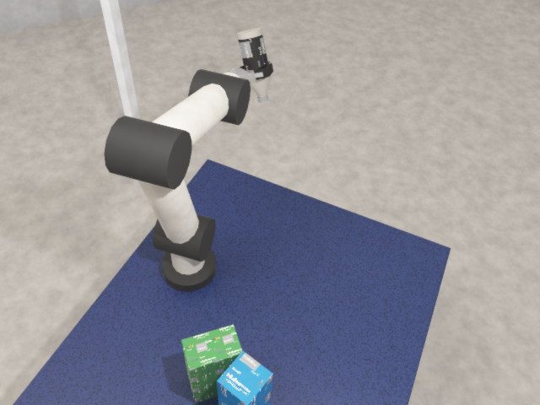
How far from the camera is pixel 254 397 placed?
2.804 ft

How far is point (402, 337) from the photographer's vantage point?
3.780ft

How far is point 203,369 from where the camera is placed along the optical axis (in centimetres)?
92.5

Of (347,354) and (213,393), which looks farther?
(347,354)

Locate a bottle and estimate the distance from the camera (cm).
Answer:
(255,58), 133.0 cm

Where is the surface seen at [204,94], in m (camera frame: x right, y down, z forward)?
(-0.130, -0.216, 1.009)

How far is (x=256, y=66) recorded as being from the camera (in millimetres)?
1338

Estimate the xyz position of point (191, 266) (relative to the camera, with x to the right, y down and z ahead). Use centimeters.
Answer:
(-18.2, 14.7, 117.1)

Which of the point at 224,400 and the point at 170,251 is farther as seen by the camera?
the point at 170,251

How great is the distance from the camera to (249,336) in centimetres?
113.6

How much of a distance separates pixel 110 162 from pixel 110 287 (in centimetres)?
48.5

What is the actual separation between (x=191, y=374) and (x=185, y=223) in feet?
0.95

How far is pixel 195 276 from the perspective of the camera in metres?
1.19

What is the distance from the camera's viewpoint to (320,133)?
2.51m

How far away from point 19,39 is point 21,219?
139.4 cm

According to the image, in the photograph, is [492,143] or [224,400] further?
[492,143]

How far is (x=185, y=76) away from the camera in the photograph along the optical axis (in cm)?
276.9

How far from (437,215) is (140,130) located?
5.509 feet
